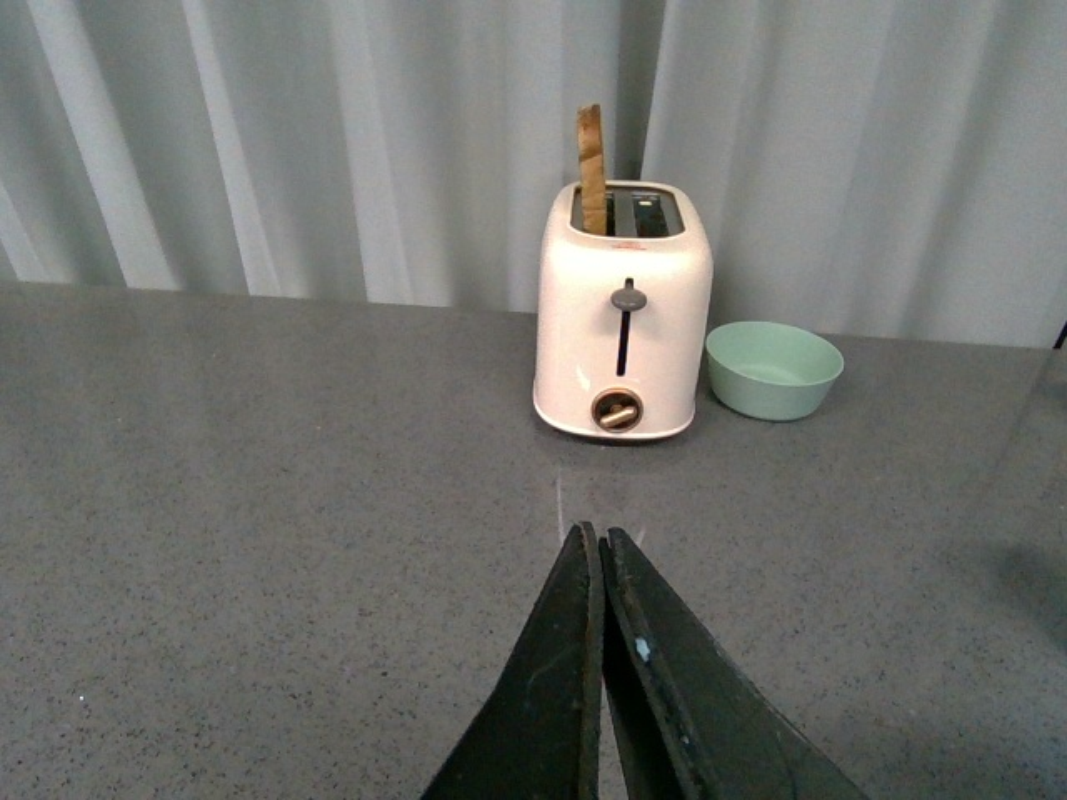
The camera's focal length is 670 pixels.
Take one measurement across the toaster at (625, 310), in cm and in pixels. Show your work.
True size: about 12.3 cm
Opposite edges: (540, 305), (706, 315)
Apparent size = sqrt((706 - 540)^2 + (315 - 305)^2) = 166 px
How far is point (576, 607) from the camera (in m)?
0.08
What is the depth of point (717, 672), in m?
0.07
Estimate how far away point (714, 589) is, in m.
0.42
